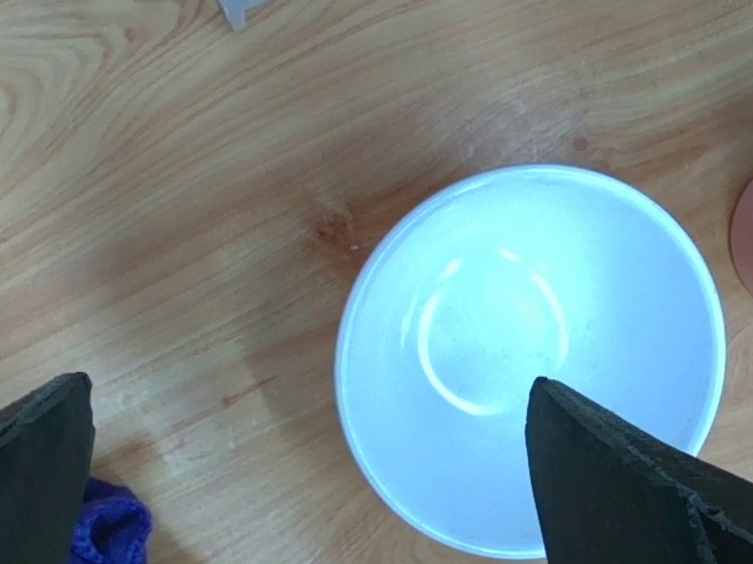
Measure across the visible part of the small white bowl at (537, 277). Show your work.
True size ≈ 11.6 cm
Opposite edges: (359, 462), (689, 240)
Size in the image = √((689 - 359)² + (462 - 240)²) = 398 px
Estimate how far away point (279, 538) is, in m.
0.30
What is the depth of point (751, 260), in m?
0.28
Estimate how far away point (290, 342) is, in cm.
28.7
